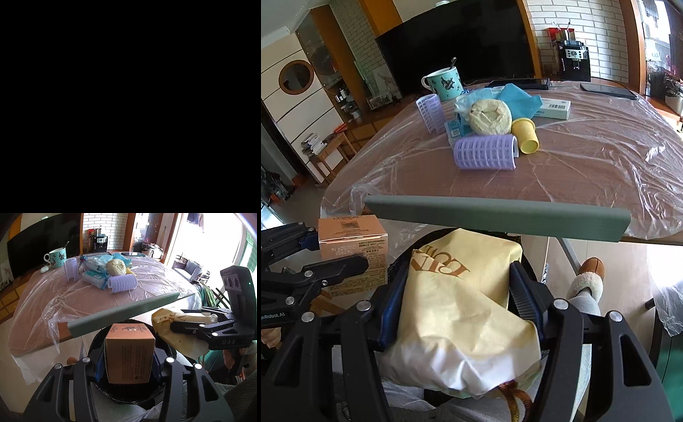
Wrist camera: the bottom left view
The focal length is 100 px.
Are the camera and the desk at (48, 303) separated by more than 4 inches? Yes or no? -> Yes.
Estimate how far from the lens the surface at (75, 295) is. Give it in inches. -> About 8.4 inches.
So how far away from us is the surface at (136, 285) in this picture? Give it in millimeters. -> About 251 millimeters.
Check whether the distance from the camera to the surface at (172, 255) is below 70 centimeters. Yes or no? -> No.
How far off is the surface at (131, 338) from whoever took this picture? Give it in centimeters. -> About 8.3 centimeters.
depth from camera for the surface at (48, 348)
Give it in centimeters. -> About 12.8 centimeters.
